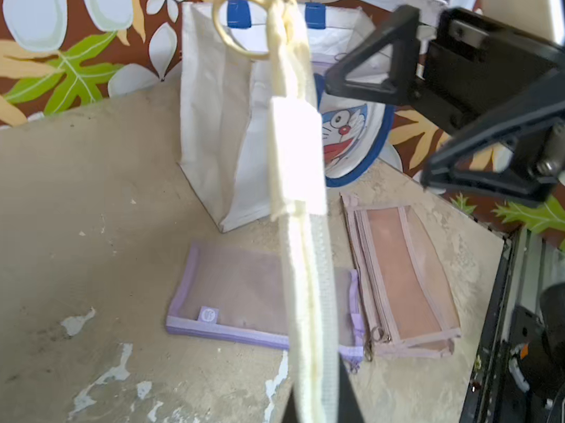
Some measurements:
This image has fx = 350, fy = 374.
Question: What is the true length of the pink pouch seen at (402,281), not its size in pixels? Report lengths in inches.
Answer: around 8.2 inches

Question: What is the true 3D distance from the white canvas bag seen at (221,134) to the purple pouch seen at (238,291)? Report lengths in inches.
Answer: around 7.5 inches

